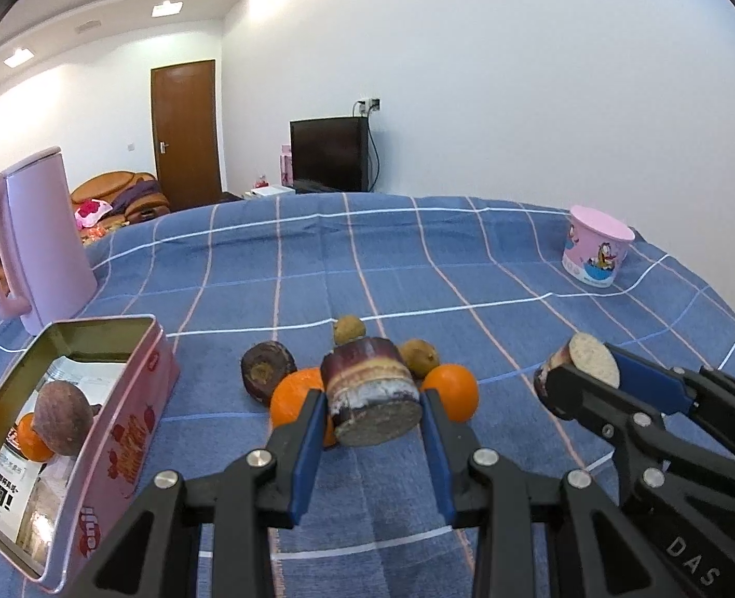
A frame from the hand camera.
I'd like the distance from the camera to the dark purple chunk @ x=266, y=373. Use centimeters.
18.7 centimetres
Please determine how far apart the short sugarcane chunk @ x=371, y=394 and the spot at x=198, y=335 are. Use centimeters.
20.8 centimetres
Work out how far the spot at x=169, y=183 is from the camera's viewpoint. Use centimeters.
331.4 centimetres
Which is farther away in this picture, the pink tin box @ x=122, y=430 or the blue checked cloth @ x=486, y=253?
the blue checked cloth
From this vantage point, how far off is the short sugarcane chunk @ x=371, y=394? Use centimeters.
10.1 centimetres
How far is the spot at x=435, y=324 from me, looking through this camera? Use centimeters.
26.8 centimetres
